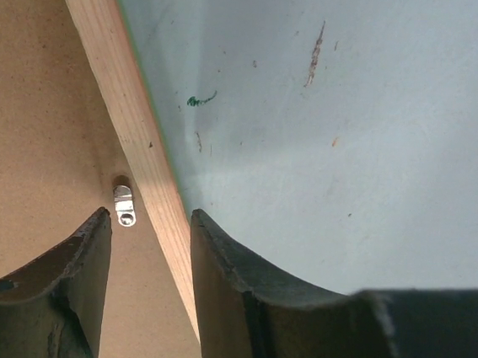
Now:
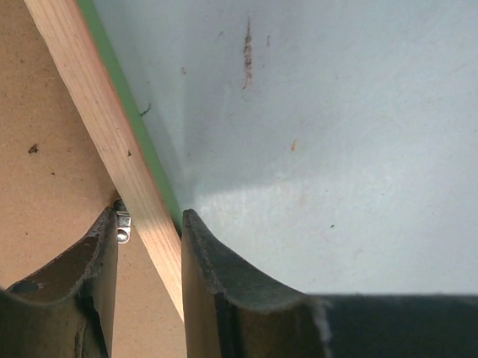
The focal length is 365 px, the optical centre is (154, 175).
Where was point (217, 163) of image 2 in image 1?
[265, 153]
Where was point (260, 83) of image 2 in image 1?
[320, 83]
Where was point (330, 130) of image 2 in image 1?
[368, 131]
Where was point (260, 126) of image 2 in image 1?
[310, 122]
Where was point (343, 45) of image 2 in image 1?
[397, 57]
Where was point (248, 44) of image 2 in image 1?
[318, 46]
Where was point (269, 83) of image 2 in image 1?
[327, 84]
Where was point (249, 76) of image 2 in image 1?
[312, 75]
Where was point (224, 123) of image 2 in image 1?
[280, 116]
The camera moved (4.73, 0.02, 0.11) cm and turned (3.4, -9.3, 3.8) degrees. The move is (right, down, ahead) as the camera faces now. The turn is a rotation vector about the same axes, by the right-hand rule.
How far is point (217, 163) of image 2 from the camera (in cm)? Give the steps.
In image 1: (265, 153)
Lens distortion: small
Corrected for the turn = (265, 153) rotated by (-3.4, 9.3, -3.8) degrees = (332, 164)
Shift in x = 332 - 217 = 115 px
Pixels from centre = 332 - 154 = 178 px
Depth = (focal length * move right - pixels from centre * move ahead) / shift = (365 * 4.73 - 178 * 0.11) / 115 = (1726.45 - 19.58) / 115 = 1706.87 / 115 = 14.8 cm
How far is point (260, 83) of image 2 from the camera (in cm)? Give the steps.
In image 1: (320, 83)
Lens distortion: small
Corrected for the turn = (320, 83) rotated by (-3.4, 9.3, -3.8) degrees = (388, 85)
Shift in x = 388 - 260 = 128 px
Pixels from centre = 388 - 154 = 234 px
Depth = (focal length * move right - pixels from centre * move ahead) / shift = (365 * 4.73 - 234 * 0.11) / 128 = (1726.45 - 25.74) / 128 = 1700.71 / 128 = 13.3 cm
